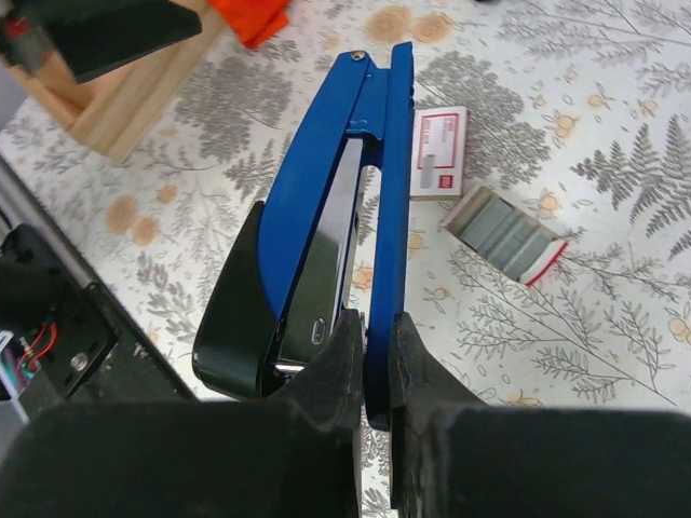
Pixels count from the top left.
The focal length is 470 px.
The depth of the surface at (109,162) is 49.1 centimeters.
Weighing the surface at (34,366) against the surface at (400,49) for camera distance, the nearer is the surface at (400,49).
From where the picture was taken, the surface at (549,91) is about 32.0 centimeters away.
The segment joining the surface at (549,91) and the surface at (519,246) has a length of 11.9 centimeters.
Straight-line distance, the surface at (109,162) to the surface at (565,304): 44.8 centimeters.
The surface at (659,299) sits 25.7 centimeters from the camera.
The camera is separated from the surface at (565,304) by 27.7 centimeters.
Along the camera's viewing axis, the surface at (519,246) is 29.1 centimeters out.
